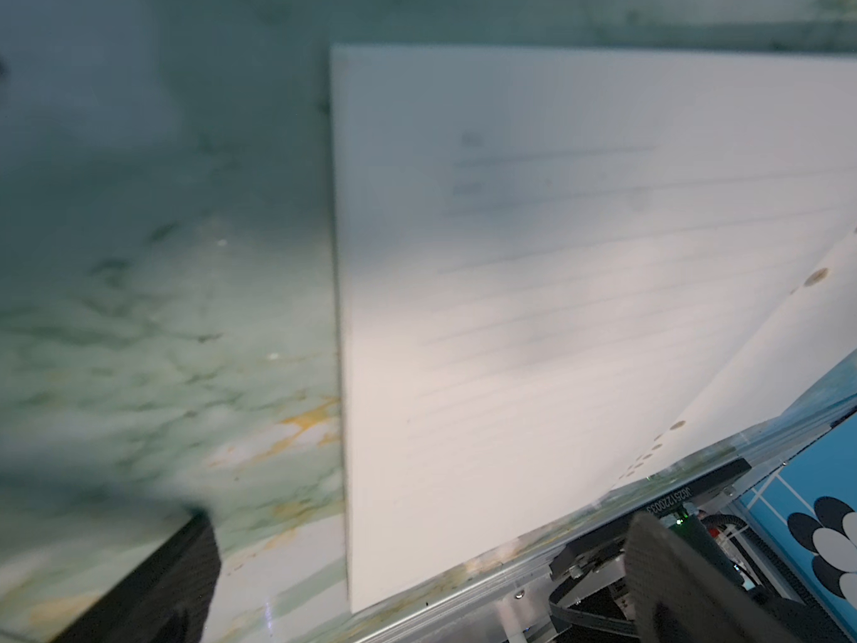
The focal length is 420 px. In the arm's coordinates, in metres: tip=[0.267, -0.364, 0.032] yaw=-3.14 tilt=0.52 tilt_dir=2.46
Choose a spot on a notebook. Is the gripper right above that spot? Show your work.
Notebook: at (632, 234)
Where the gripper would land: (382, 463)
Gap right in the image ≈ 0.053 m
Gap up in the image ≈ 0.054 m
Image right, in the arm's axes = (cos(yaw), sin(yaw)) = (cos(-3.14), sin(-3.14)) = (-1.000, -0.002)
Image up, in the arm's axes = (-sin(yaw), cos(yaw)) = (0.002, -1.000)
Move = gap right · image right + gap up · image up = 0.053 · (-1.000, -0.002) + 0.054 · (0.002, -1.000) = (-0.053, -0.054) m
New position = tip + move = (0.267, -0.364) + (-0.053, -0.054) = (0.214, -0.418) m
Length of the move = √((-0.053)² + (-0.054)²) = 0.076 m
Lined up (within 0.02 m)? 0.076 ≥ 0.02, so no
